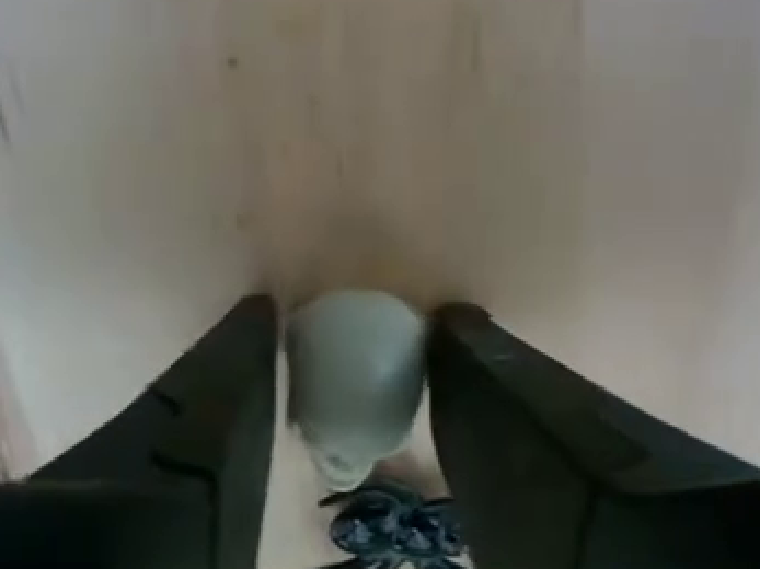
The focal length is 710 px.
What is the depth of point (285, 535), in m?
0.108
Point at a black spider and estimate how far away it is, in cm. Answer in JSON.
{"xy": [395, 532], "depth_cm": 10.5}
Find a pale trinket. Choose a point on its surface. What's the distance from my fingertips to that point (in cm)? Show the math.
Where the fingertips would meet: pixel (362, 337), depth ≈ 10.9 cm
Pale trinket: pixel (353, 381), depth ≈ 9.1 cm
Ahead = object depth − fingertip depth = 9.1 − 10.9 = -1.8 cm
Right of the fingertips ≈ -0.3 cm
Down from the fingertips ≈ 0.3 cm
Distance = √(ahead² + right² + down²) = √((-1.8)² + (-0.3)² + 0.3²) = 1.8 cm
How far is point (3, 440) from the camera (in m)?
0.104
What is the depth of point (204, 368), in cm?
7.9
